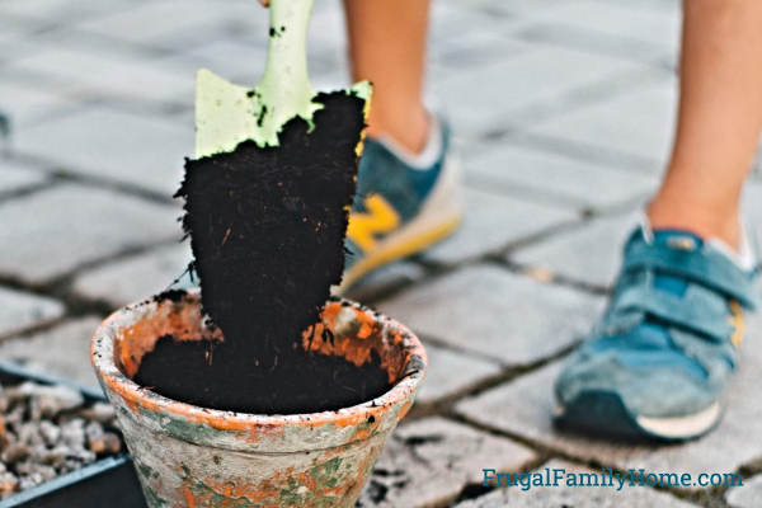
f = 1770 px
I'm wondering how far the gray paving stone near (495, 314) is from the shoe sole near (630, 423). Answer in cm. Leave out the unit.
18.3
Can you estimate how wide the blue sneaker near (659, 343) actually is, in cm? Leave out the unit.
7.4
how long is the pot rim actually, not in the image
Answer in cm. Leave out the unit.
13.4
